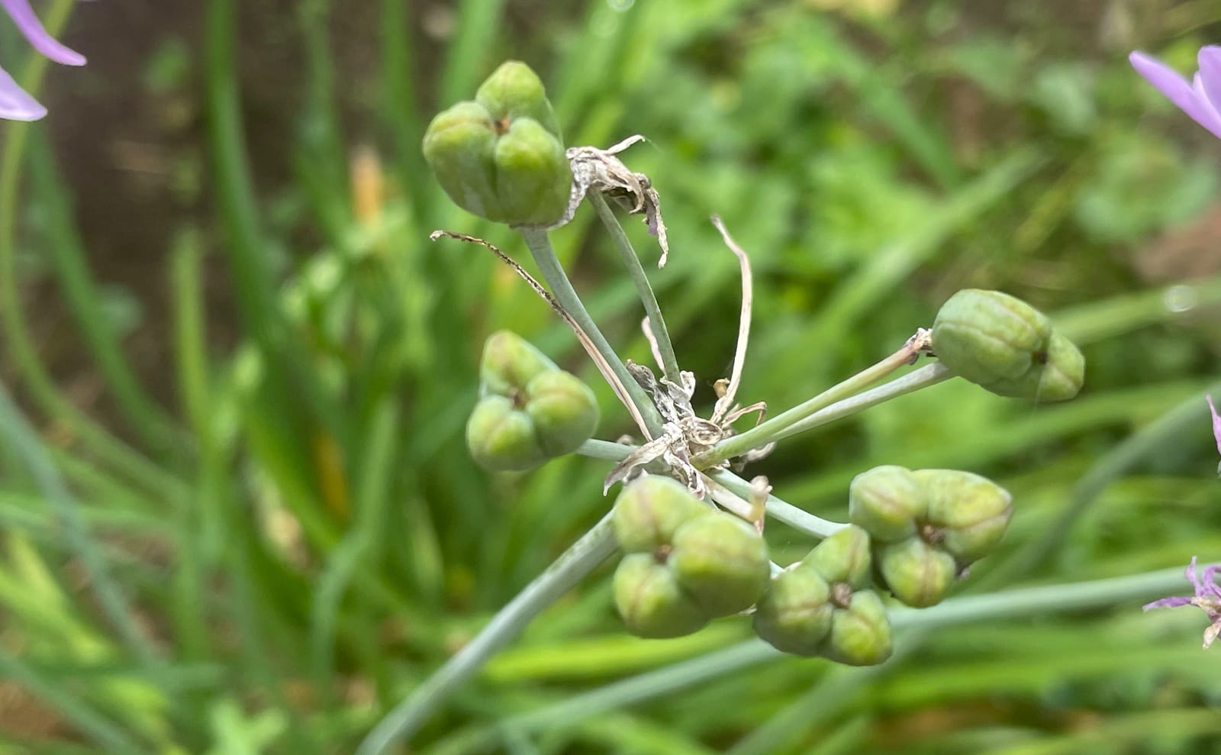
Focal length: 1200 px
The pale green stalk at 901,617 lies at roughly 7.4 cm from the camera.
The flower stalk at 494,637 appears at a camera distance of 5.9 cm.
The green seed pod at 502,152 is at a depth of 4.9 cm.
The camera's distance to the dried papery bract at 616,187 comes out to 5.5 cm.
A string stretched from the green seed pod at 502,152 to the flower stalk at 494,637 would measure 2.4 cm.
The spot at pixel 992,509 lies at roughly 5.0 cm from the camera.
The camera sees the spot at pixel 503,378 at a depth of 5.1 cm.
